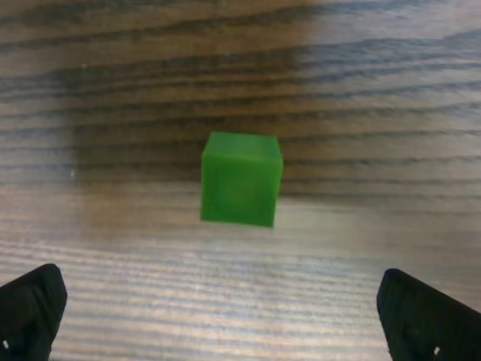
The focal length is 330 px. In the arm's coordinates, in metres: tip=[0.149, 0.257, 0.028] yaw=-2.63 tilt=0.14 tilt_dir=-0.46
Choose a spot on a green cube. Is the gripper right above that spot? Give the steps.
Green cube: pixel (242, 179)
Going straight down, the gripper lands at: (230, 215)
Offset right in the image ~ 0.004 m
Offset up in the image ~ 0.028 m
Image right, in the arm's axes = (cos(yaw), sin(yaw)) = (cos(-2.63), sin(-2.63)) = (-0.872, -0.490)
Image up, in the arm's axes = (-sin(yaw), cos(yaw)) = (0.490, -0.872)
Move = offset right * image right + offset up * image up = 0.004 * (-0.872, -0.490) + 0.028 * (0.490, -0.872) = (0.010, -0.026) m
Goal = tip + move = (0.149, 0.257) + (0.010, -0.026) = (0.159, 0.231) m
Distance to move = sqrt(0.010**2 + (-0.026)**2) = 0.028 m
Lined up (within 0.02 m)? 0.028 >= 0.02, so no
